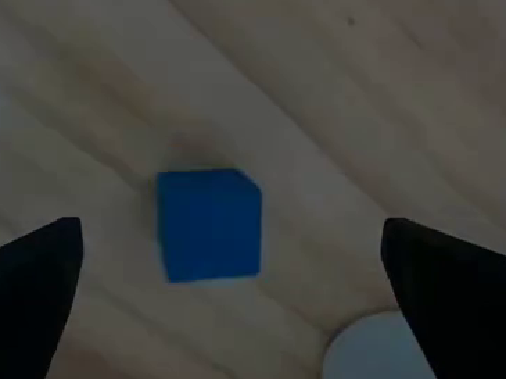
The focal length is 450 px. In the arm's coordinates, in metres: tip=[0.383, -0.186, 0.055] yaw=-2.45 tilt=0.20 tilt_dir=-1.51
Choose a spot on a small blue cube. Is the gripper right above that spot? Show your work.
Small blue cube: pixel (208, 225)
Where the gripper would land: (217, 199)
Error right in the image ~ -0.003 m
Error up in the image ~ -0.008 m
Image right, in the arm's axes = (cos(yaw), sin(yaw)) = (cos(-2.45), sin(-2.45)) = (-0.770, -0.638)
Image up, in the arm's axes = (-sin(yaw), cos(yaw)) = (0.638, -0.770)
Move = error right * image right + error up * image up = -0.003 * (-0.770, -0.638) + (-0.008) * (0.638, -0.770) = (-0.003, 0.008) m
Target = tip + move = (0.383, -0.186) + (-0.003, 0.008) = (0.380, -0.178) m
Distance to move = sqrt((-0.003)**2 + 0.008**2) = 0.009 m
Lined up (within 0.02 m)? 0.009 < 0.02, so yes
